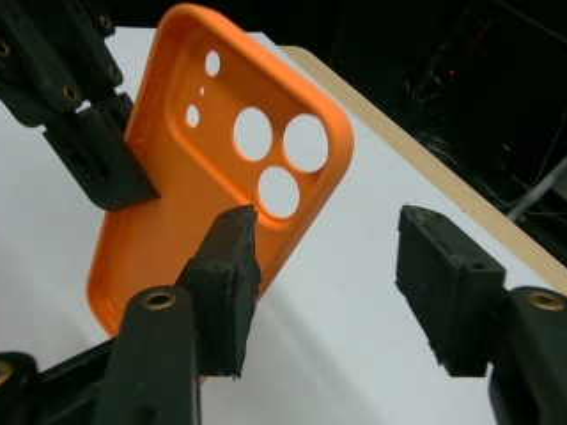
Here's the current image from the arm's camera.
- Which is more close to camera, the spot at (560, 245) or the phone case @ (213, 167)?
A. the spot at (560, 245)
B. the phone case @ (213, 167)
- B
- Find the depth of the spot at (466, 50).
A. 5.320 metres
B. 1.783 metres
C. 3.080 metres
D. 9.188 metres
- B
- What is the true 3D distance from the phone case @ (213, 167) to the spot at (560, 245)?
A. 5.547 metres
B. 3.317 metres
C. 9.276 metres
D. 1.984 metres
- D
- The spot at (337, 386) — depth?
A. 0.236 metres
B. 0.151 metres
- A
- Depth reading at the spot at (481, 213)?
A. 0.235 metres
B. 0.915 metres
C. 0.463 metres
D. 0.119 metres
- C
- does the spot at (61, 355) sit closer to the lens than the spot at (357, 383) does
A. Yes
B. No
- A
